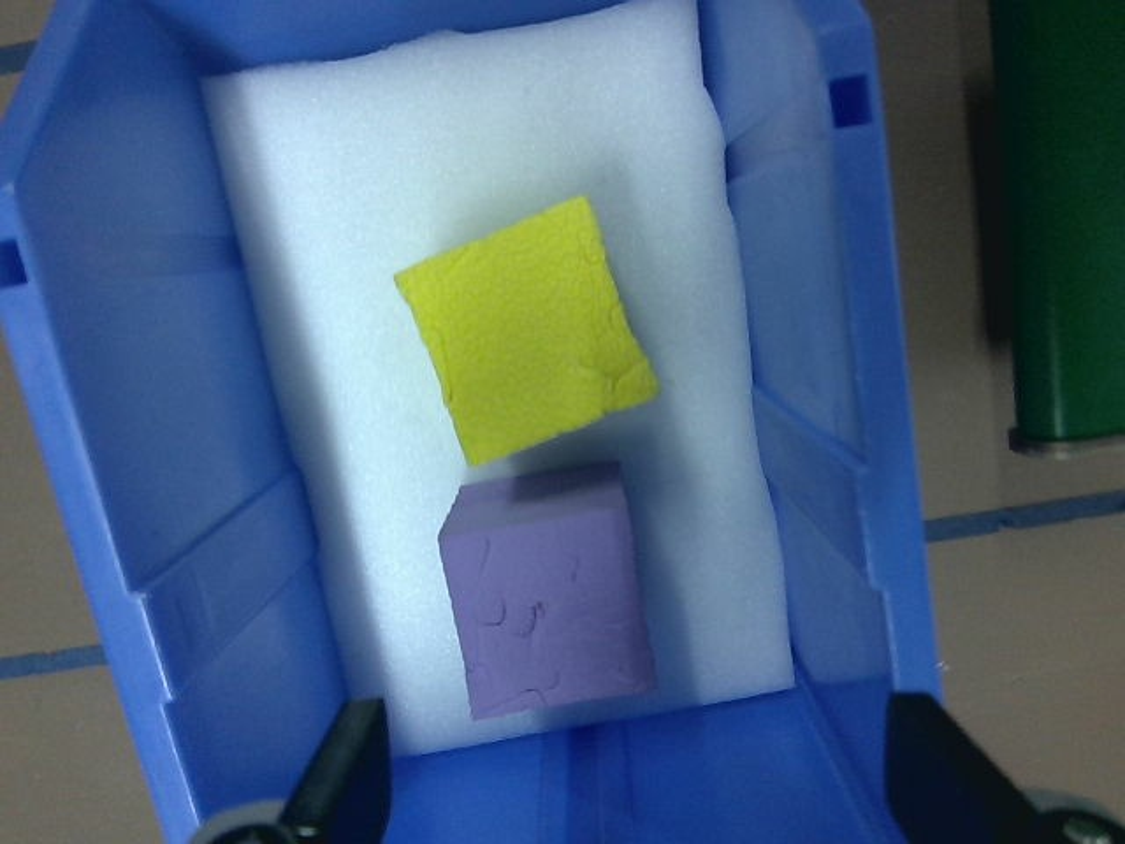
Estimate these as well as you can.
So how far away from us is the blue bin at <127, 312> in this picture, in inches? 8.5 inches
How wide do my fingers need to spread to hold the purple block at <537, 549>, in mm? 55 millimeters
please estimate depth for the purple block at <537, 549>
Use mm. 240 millimeters
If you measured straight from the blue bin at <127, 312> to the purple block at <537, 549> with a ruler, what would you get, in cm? 12.9 centimeters
